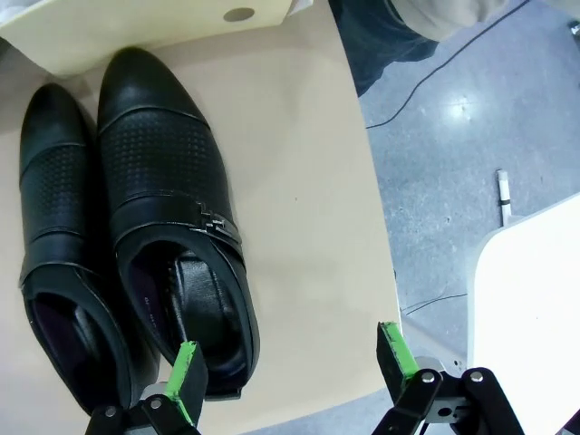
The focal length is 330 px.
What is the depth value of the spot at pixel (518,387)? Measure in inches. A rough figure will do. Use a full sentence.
From the viewpoint of this photo, the spot at pixel (518,387) is 15 inches away.

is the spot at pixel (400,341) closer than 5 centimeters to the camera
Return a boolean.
false

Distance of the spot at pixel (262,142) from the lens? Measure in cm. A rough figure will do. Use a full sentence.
The camera sees the spot at pixel (262,142) at a depth of 28 centimeters.

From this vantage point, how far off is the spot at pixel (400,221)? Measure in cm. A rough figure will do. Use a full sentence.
The spot at pixel (400,221) appears at a camera distance of 131 centimeters.

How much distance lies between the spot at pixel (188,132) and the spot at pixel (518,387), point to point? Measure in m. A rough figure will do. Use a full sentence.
Between the spot at pixel (188,132) and the spot at pixel (518,387), the distance is 0.57 meters.

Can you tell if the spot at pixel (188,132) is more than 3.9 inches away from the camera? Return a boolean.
true

